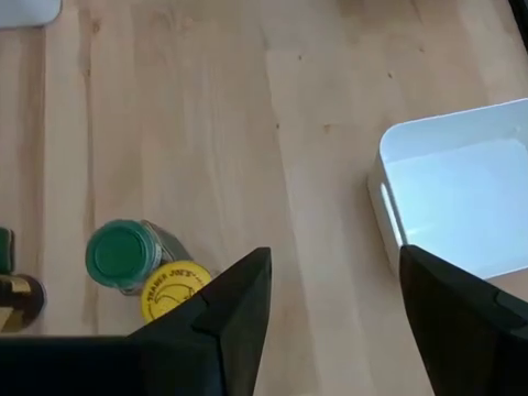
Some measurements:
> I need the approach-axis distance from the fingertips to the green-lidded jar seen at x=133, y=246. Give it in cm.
11.0 cm or so.
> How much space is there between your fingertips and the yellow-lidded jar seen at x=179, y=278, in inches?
5.9 in in a straight line.
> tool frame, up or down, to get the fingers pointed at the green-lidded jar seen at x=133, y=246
You'd move down.
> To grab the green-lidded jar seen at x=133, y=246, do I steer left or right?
Left, no doubt.
